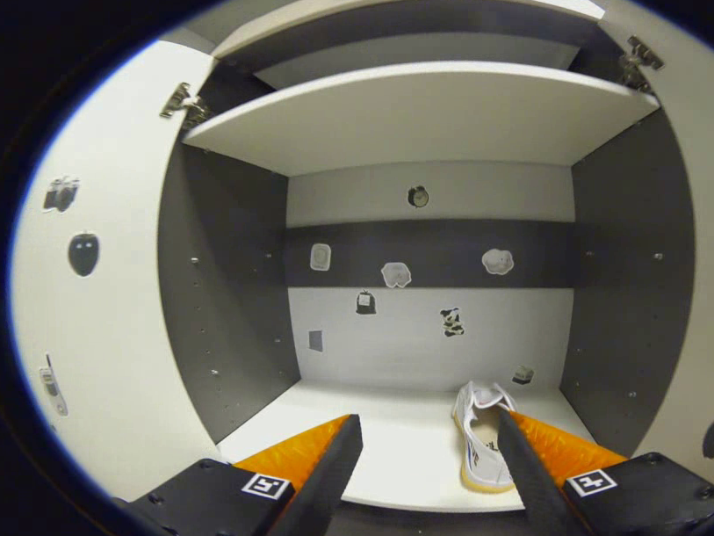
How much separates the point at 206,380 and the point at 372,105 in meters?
0.400

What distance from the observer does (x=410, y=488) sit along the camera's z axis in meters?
0.200

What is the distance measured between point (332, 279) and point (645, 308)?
0.448 meters

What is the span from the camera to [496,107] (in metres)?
0.214

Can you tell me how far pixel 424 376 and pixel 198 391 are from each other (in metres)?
0.357

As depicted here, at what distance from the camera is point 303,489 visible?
6.7 cm

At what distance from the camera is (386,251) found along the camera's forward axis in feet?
1.471

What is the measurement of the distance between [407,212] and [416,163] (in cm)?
9.4

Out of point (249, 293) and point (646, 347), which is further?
point (249, 293)

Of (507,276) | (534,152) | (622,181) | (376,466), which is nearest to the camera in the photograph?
(622,181)

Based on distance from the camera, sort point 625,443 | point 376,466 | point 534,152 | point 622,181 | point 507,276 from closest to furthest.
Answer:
point 625,443 < point 622,181 < point 376,466 < point 534,152 < point 507,276

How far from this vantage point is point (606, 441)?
6.21 inches

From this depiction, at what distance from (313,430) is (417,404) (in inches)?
12.92

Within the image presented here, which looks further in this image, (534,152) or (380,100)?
(534,152)

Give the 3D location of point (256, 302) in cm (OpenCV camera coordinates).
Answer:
(-16.3, 5.8, 42.6)

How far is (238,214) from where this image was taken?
0.386 metres

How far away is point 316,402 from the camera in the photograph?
417 millimetres

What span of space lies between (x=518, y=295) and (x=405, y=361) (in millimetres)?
225

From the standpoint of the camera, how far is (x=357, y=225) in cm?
46.4

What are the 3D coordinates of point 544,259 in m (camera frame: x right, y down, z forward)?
(0.279, -0.020, 0.357)

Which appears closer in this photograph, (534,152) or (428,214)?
(534,152)

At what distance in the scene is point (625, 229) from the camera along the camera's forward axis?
0.617 feet

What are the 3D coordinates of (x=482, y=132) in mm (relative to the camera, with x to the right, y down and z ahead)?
(138, -193, 280)
